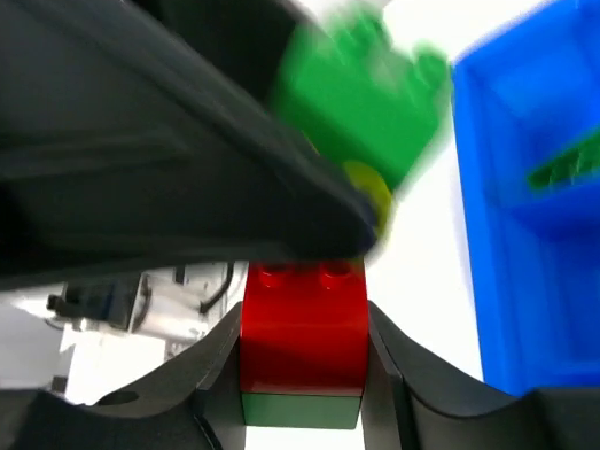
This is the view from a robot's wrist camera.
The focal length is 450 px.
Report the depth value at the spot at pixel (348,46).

It's roughly 8.8 centimetres from the lens.

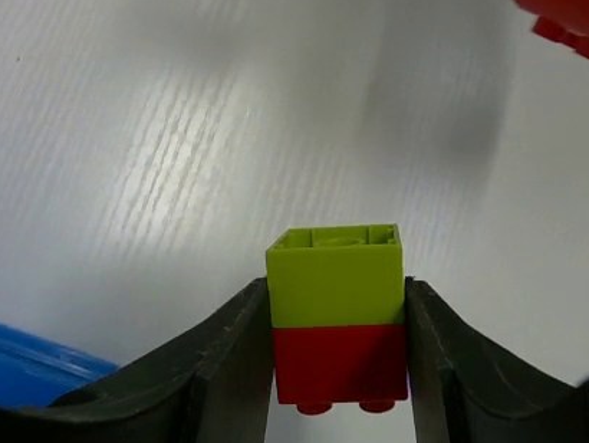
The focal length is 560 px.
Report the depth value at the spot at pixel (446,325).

It's roughly 10.5 centimetres from the lens.

